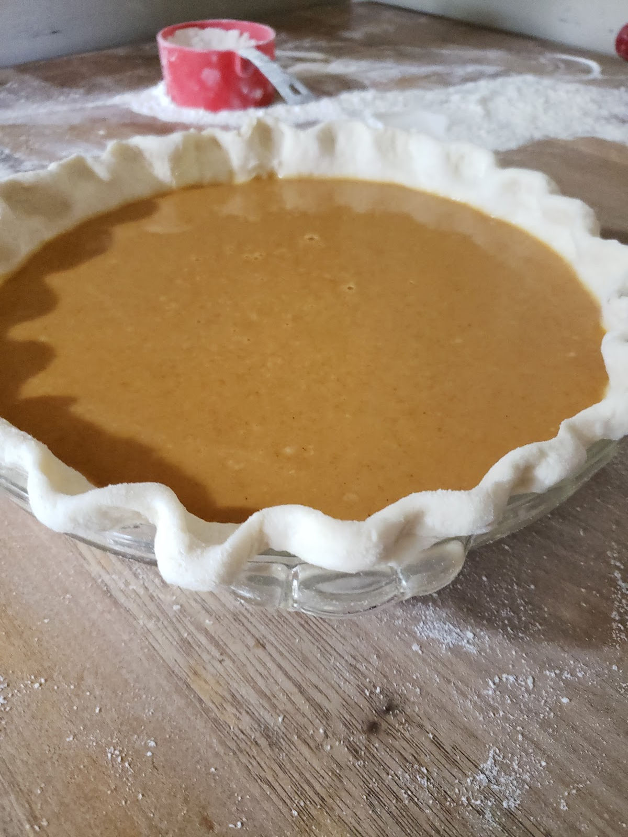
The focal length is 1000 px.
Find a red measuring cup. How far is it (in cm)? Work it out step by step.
Location: (216, 68)
Edges: (161, 65), (267, 79)
Size in pixels = sqrt((267 - 161)^2 + (79 - 65)^2) = 107 px
True size ≈ 7.9 cm
Distance = focal length * true size / size in pixels = 1000 * 7.9 / 107 = 73.8 cm
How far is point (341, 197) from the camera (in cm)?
59.2
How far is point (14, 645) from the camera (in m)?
0.441
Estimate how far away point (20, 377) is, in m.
0.483
